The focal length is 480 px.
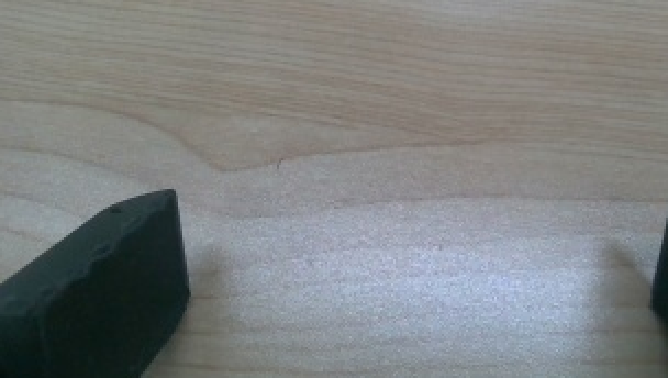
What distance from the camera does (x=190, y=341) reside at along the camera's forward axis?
0.319ft

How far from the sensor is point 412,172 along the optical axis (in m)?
0.110

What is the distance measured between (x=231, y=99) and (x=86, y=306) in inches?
2.71

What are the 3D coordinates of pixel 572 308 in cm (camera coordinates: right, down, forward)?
(4.9, 2.5, 9.4)

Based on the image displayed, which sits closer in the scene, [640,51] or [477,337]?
[477,337]

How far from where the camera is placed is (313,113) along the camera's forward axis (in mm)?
118

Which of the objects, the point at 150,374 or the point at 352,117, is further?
the point at 352,117

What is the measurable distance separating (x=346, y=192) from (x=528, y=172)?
4.3 cm

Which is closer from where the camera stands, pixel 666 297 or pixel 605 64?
pixel 666 297

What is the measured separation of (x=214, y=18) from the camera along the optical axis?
0.437ft

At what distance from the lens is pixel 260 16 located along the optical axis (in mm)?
132

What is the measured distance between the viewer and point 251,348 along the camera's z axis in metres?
0.096

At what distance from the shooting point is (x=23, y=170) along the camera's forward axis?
4.59 inches

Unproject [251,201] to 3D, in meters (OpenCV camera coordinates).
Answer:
(-0.018, 0.003, 0.109)

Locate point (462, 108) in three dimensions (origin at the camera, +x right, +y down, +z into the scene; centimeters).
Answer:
(3.2, -2.0, 11.6)

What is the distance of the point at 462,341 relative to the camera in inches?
3.67

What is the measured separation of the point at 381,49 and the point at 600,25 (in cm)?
6.1

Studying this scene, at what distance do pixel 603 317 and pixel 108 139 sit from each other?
0.118m

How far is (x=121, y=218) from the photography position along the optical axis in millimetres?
75

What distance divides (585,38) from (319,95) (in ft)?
0.241

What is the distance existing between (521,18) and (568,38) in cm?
1.4
